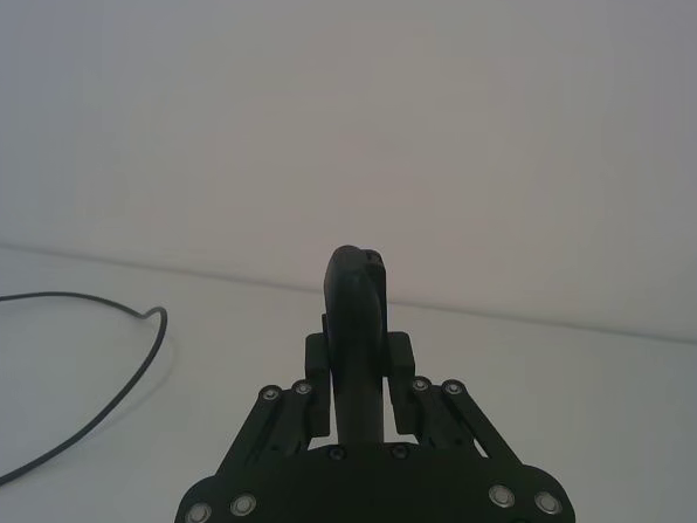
### What's the range from the camera to point x=221, y=116?
19.1 in

### How far does the camera sit from point x=498, y=25?
15.0 in

### Tell me the distance between the camera and point x=40, y=255.
24.7 in

### Guess how far point x=560, y=34 is from the lens.
14.6 in

### Give the depth of point x=487, y=303 relative to the camera.
19.5 in

### Distance of point x=398, y=265 from the lens?
20.0 in

### How far is point x=370, y=422 from where the picture was taken?
6.3 in

